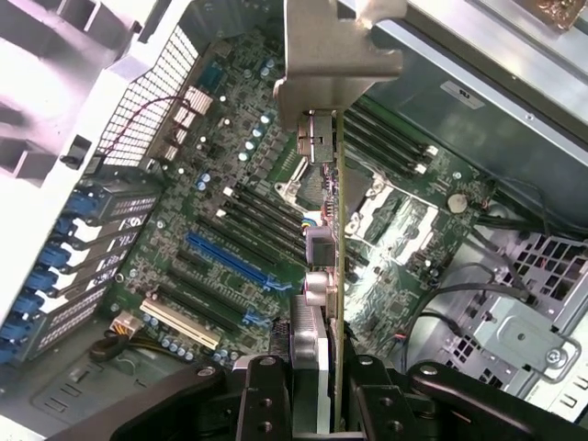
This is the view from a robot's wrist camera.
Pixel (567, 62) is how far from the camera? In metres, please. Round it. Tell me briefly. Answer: Roughly 0.36 metres.
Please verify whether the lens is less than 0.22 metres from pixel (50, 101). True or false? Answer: False
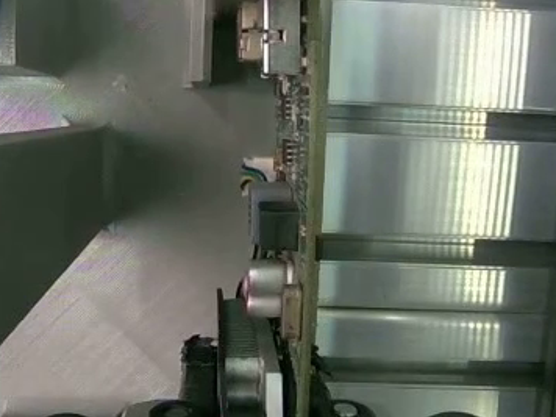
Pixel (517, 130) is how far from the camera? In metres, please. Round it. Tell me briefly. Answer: Roughly 0.19 metres.
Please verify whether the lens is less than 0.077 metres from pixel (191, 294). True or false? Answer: False
